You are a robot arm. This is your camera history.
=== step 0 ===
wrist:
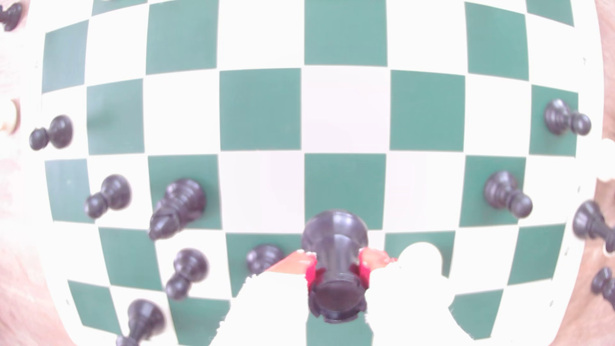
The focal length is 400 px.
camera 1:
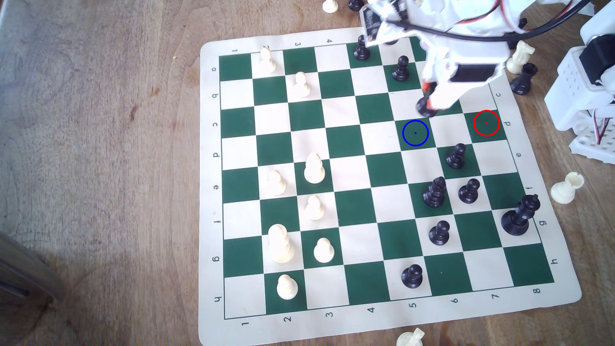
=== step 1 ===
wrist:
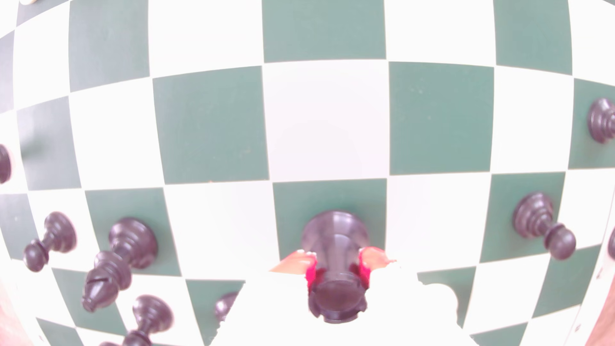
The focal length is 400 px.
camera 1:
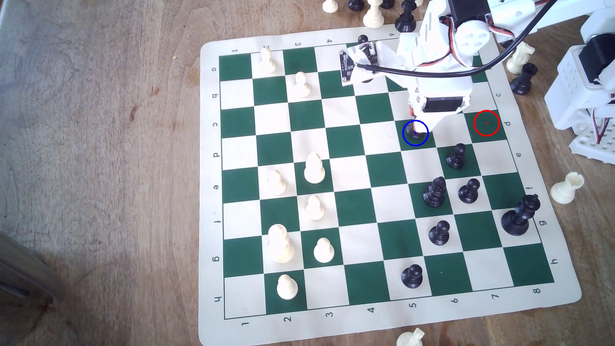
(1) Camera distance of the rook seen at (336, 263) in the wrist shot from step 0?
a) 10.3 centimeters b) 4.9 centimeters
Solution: a)
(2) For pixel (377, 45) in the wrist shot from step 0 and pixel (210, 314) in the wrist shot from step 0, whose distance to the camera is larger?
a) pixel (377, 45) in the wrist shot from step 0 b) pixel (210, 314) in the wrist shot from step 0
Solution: b)
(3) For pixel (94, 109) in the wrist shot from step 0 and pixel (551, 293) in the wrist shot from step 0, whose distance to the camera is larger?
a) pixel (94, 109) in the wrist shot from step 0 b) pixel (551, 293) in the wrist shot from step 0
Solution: b)
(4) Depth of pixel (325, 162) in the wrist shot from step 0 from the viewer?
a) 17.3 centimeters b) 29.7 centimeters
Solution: a)
